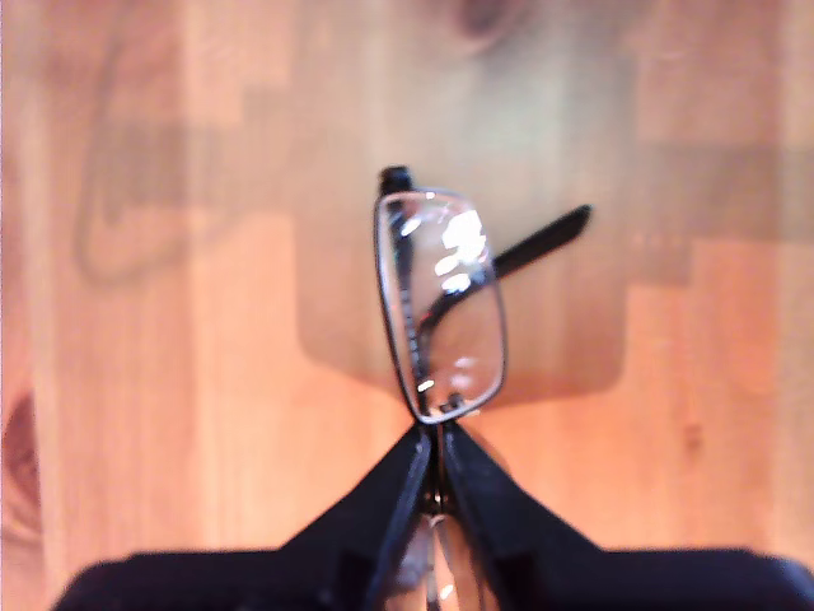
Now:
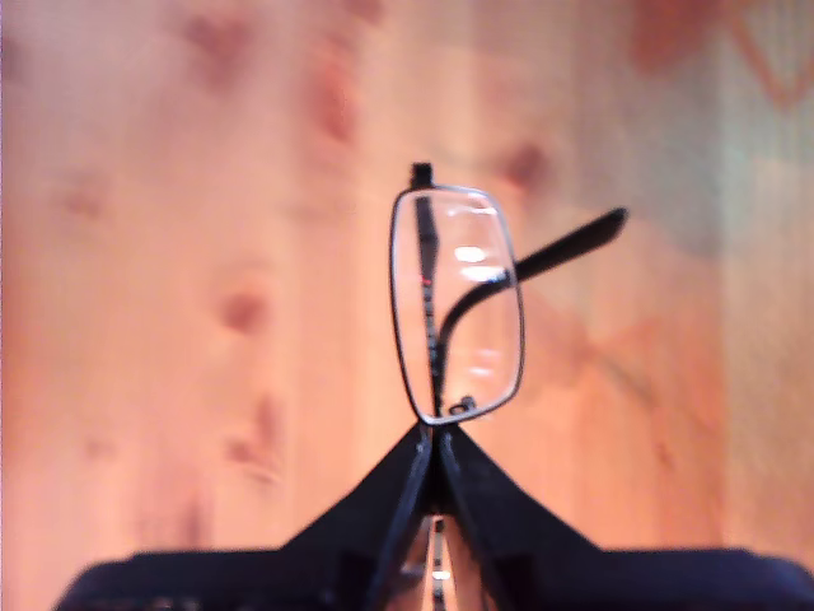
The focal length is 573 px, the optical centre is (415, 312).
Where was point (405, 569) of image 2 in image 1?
on the gripper
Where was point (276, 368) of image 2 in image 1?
[29, 352]
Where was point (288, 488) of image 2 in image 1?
[71, 550]
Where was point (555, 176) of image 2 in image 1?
[532, 20]
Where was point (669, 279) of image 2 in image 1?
[705, 186]
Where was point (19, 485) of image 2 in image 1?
out of view
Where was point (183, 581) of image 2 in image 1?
on the gripper
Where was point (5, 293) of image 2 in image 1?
out of view
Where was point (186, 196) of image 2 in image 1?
out of view
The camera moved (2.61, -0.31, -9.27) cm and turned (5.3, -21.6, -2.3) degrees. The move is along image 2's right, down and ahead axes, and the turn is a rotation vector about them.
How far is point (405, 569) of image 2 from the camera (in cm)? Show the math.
Same point in image 1: it moves with the camera, so can't triangulate
Estimated depth ≈ 9.2 cm
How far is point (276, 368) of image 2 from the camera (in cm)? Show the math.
Same point in image 1: (29, 352)
Lens distortion: small
Without the rotation = (29, 352) rotated by (-5.3, 21.6, 2.3) degrees = (285, 387)
Shift in y = 387 - 368 = 19 px
Pixels from centre = 387 - 312 = 75 px
Depth = (focal length * move down - pixels from centre * move ahead) / shift = (573 * (-0.31) - 75 * (-9.27)) / 19 = (-177.63 - (-695.25)) / 19 = 517.62 / 19 = 27.2 cm
